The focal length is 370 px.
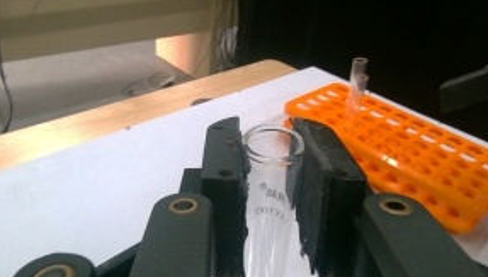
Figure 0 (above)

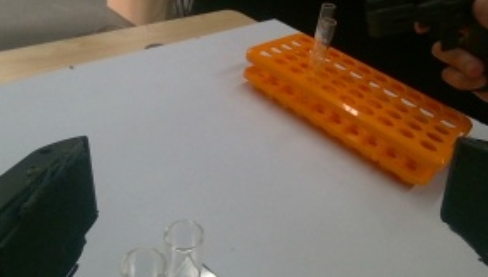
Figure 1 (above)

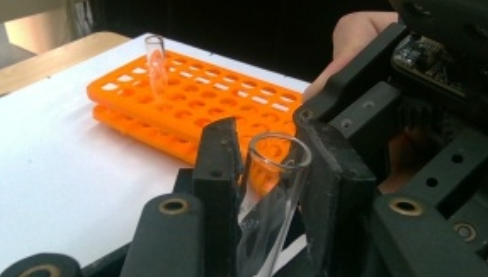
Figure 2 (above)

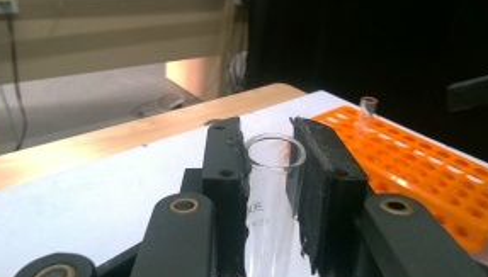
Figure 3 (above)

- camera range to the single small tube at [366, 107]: 42 cm
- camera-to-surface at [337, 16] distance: 138 cm
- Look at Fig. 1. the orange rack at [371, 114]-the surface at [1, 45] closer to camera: the orange rack at [371, 114]
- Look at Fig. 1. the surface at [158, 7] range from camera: 190 cm
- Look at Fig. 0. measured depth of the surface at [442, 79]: 110 cm
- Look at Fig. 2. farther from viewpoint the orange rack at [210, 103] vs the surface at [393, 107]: the orange rack at [210, 103]
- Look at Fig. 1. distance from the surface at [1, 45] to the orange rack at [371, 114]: 182 cm
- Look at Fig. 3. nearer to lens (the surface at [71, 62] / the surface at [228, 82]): the surface at [71, 62]
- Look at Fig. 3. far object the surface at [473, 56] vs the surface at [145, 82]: the surface at [145, 82]
